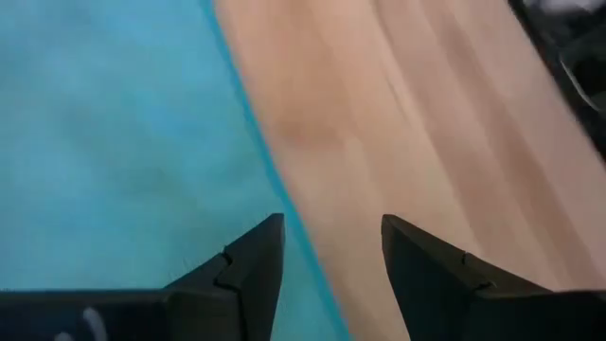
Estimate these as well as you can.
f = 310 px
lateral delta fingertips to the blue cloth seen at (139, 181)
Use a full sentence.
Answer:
The left/right displacement of the blue cloth seen at (139, 181) relative to the tool tip is 8cm to the left.
